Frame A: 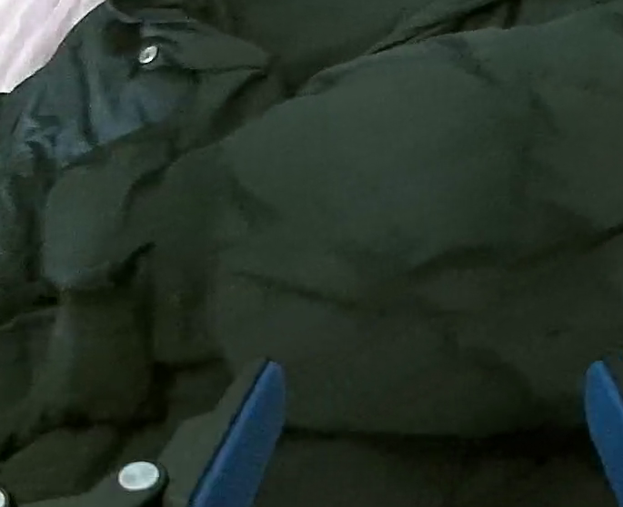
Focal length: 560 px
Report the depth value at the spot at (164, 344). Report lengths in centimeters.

25.4 cm

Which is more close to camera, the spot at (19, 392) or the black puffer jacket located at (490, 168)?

The black puffer jacket located at (490, 168)

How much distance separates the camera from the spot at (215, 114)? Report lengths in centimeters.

28.3 cm

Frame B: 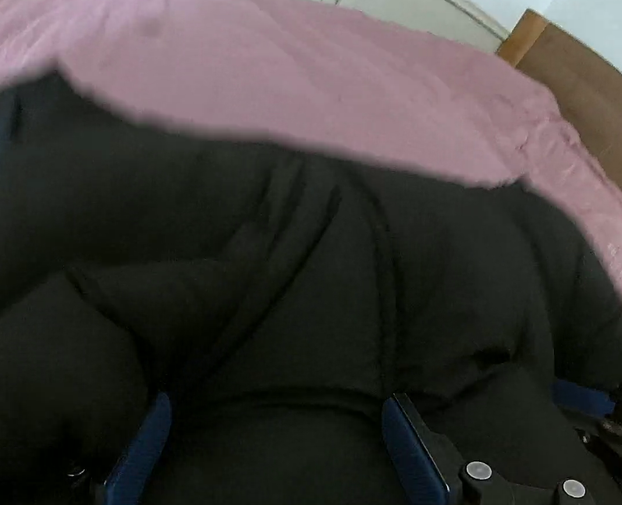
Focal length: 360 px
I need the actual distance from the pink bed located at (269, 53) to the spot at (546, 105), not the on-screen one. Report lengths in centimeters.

80.3 cm

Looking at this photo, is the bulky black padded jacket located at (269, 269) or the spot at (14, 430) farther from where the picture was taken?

The bulky black padded jacket located at (269, 269)

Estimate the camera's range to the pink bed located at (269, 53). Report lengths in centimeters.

50.9 cm

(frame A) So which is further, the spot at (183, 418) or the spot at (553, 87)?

The spot at (183, 418)

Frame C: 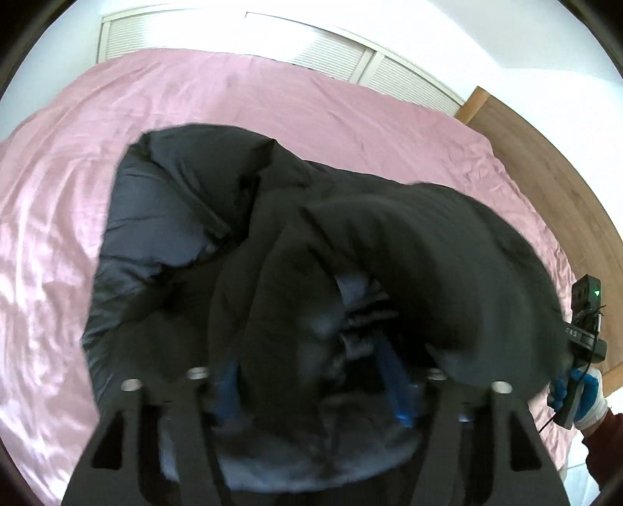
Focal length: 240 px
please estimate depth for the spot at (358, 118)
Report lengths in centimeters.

59.9 cm

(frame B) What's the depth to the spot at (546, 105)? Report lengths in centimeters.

80.6 cm

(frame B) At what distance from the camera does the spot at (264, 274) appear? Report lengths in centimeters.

11.8 cm

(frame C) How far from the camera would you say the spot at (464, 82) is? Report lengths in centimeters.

93.7 cm

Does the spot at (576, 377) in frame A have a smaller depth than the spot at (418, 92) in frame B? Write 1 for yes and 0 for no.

1

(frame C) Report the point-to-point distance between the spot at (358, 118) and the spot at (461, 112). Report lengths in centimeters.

106.3 cm

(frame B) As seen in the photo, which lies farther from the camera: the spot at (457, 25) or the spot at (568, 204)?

The spot at (457, 25)

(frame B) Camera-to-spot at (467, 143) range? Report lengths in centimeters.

52.5 cm

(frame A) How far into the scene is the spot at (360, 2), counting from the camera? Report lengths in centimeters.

29.7 cm

